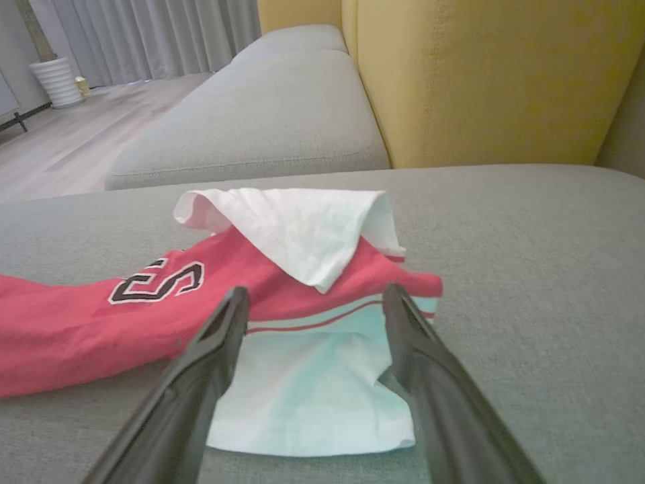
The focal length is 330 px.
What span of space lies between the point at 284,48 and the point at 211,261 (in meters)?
1.67

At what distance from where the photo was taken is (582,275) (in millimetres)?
251

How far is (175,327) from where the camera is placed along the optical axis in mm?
176

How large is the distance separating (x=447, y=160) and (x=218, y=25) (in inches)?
143.76

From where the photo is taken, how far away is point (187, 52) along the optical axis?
3.46m

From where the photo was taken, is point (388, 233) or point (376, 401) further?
point (388, 233)

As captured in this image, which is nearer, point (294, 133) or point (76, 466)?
point (76, 466)

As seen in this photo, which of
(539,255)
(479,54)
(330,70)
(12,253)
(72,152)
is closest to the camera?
(539,255)

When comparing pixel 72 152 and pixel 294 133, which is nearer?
pixel 294 133

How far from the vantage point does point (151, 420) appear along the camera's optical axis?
0.06 meters

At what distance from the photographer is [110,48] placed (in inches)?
134.53

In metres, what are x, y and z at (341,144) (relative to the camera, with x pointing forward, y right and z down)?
(0.615, 0.034, -0.175)

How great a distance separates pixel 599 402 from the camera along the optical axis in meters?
0.18

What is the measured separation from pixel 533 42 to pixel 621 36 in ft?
0.38

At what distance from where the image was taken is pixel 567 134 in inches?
20.01

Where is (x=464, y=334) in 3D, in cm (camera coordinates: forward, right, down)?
(21.5, 9.3, 6.1)

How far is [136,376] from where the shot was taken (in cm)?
20.3

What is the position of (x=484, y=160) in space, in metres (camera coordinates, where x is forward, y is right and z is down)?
(0.531, 0.252, -0.125)

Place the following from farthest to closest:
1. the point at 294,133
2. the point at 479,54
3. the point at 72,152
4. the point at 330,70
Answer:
the point at 72,152, the point at 330,70, the point at 294,133, the point at 479,54

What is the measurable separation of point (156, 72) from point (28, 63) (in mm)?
1119

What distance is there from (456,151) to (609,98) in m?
0.22

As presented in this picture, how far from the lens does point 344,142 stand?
61.8cm

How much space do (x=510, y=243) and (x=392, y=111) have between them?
437 millimetres
